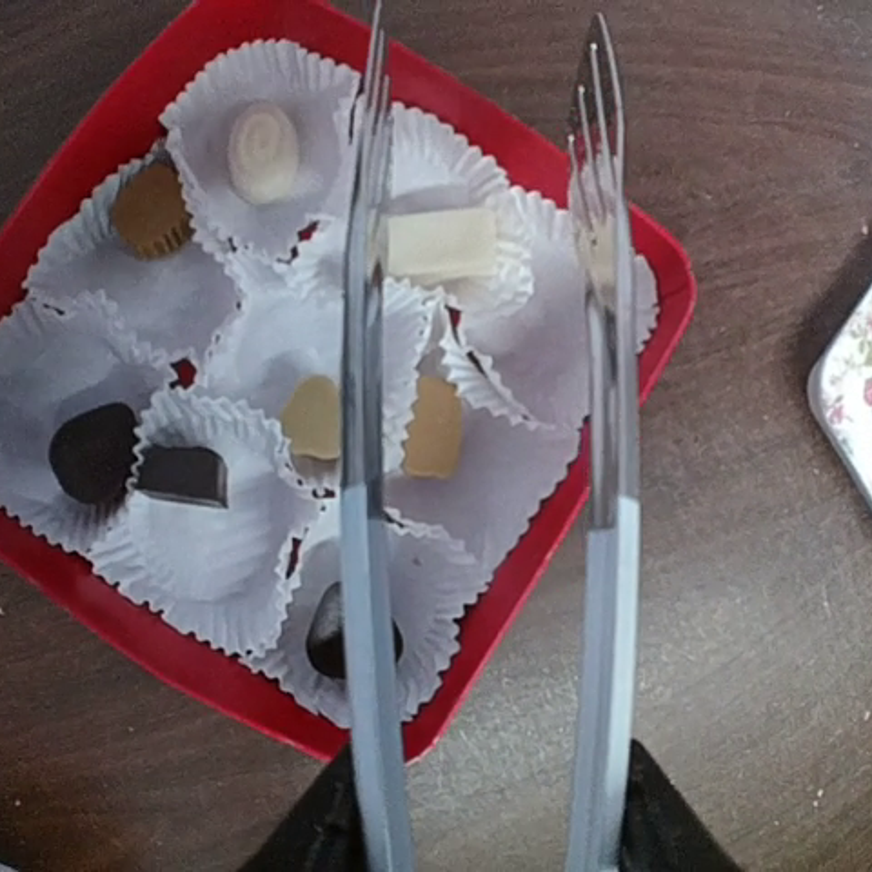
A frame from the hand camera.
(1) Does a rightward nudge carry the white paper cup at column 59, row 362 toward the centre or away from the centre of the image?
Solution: toward the centre
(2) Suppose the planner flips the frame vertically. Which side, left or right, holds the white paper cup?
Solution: left
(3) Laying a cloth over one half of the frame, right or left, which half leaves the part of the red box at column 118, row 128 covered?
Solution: left
